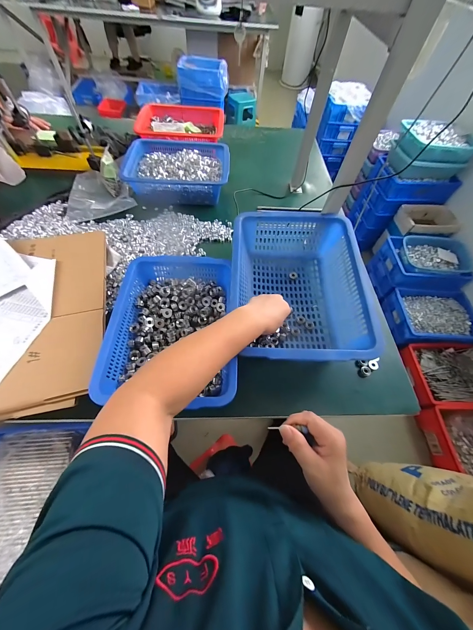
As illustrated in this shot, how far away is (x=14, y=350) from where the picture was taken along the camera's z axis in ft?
1.35

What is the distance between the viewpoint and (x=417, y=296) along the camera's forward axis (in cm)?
140.5

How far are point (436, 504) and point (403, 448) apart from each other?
589 millimetres

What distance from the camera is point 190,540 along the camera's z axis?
0.700ft

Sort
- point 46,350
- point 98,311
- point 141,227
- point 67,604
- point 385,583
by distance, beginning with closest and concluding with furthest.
1. point 67,604
2. point 385,583
3. point 46,350
4. point 98,311
5. point 141,227

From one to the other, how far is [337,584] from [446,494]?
81.8cm

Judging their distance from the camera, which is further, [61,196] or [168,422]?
[61,196]

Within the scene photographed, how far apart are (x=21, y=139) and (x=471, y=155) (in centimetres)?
234.0

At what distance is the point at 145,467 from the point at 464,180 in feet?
7.74

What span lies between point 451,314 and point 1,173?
2.11 meters

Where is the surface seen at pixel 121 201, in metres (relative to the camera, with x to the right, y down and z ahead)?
(-0.347, -0.344, 0.700)

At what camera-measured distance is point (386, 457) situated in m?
1.26

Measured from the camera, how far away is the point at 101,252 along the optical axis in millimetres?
568

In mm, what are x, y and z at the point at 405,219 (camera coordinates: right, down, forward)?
(1106, -627, 1509)

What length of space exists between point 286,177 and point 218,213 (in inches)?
12.57

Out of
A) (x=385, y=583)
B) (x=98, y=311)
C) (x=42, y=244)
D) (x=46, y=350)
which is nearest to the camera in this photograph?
(x=385, y=583)

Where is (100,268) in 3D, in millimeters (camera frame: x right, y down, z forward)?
(-318, -108, 541)

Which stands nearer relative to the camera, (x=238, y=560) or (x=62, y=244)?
(x=238, y=560)

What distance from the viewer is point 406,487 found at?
816mm

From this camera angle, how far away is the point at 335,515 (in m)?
0.29

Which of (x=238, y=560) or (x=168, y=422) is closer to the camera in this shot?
(x=238, y=560)

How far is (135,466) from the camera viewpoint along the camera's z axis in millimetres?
197

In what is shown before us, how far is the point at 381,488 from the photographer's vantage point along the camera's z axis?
2.880ft
